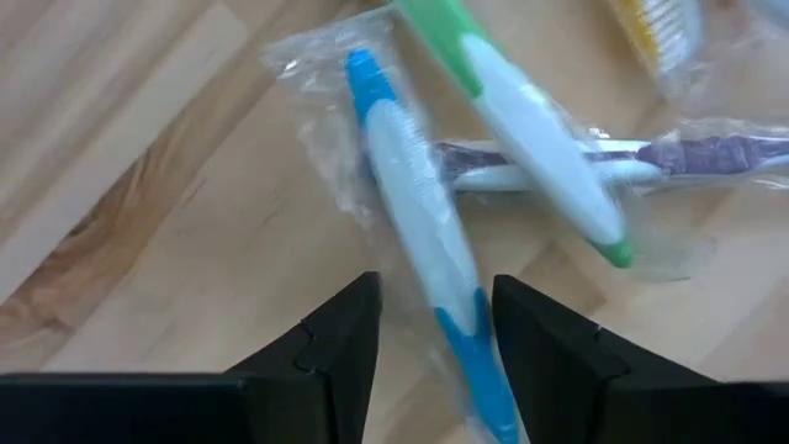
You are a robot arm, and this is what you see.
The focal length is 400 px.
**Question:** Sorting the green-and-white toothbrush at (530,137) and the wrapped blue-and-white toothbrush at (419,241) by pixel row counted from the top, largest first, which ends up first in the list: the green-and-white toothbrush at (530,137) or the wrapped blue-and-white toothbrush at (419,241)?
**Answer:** the wrapped blue-and-white toothbrush

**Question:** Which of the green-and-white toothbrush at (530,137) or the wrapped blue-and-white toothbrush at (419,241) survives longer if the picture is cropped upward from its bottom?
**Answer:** the green-and-white toothbrush

